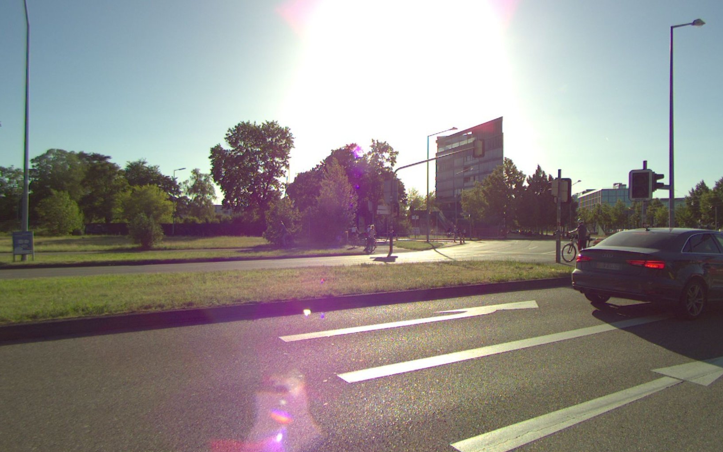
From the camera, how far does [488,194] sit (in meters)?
74.3

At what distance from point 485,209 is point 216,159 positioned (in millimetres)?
45989

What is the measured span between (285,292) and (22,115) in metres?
16.9

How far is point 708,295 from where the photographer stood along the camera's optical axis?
7.52 meters

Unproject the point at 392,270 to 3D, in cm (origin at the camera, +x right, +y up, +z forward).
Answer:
(74, -104, 1072)

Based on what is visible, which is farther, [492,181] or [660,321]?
[492,181]

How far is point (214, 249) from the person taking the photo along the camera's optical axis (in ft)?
78.1

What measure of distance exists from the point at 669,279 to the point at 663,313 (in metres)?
0.52

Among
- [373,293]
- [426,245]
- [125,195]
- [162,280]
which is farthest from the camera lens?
[125,195]

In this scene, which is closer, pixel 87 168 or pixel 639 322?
pixel 639 322

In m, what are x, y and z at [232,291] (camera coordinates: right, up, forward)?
(-2.18, -1.06, 7.32)

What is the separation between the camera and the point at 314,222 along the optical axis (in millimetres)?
36055

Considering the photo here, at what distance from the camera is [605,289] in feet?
22.3

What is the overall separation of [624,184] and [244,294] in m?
13.4

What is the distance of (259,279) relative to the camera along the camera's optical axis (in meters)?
9.10

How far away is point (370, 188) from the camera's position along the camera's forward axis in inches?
2777

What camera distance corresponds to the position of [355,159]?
239ft

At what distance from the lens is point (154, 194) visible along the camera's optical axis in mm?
73002

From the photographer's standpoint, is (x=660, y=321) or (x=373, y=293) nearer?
(x=660, y=321)

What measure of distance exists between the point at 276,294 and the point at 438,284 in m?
3.43

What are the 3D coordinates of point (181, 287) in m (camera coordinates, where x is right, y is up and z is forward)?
(-3.24, -1.06, 7.76)

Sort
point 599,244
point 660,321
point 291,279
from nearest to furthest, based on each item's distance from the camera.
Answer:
point 660,321
point 599,244
point 291,279

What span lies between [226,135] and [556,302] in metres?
74.0
